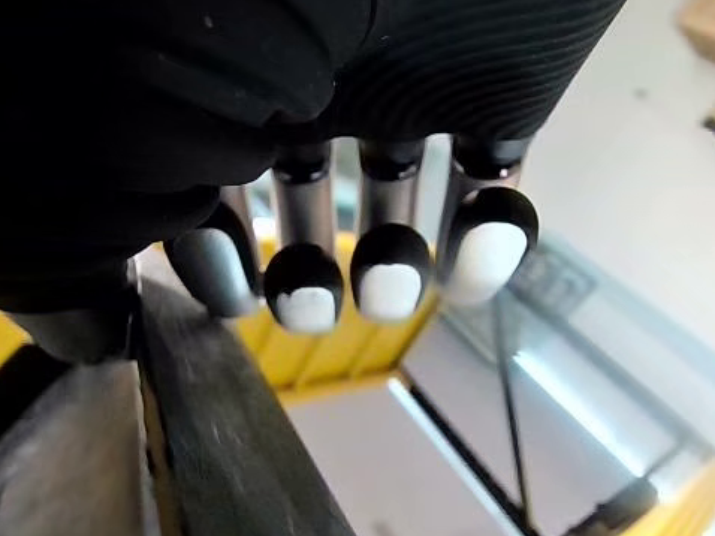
> Depth estimate for the point at <367, 8>, please.
[A] 2 centimetres [B] 4 centimetres [C] 10 centimetres [D] 6 centimetres
D
> Depth estimate for the point at <436, 17>, please.
[A] 4 centimetres [B] 7 centimetres
B
> Depth estimate for the point at <75, 416>, please.
[A] 9 centimetres [B] 13 centimetres [C] 5 centimetres
A
> Depth estimate for the point at <232, 345>, please.
[A] 10 centimetres [B] 20 centimetres
A
> Depth estimate for the point at <246, 505>, please.
[A] 45 centimetres [B] 6 centimetres [C] 23 centimetres [D] 12 centimetres
B
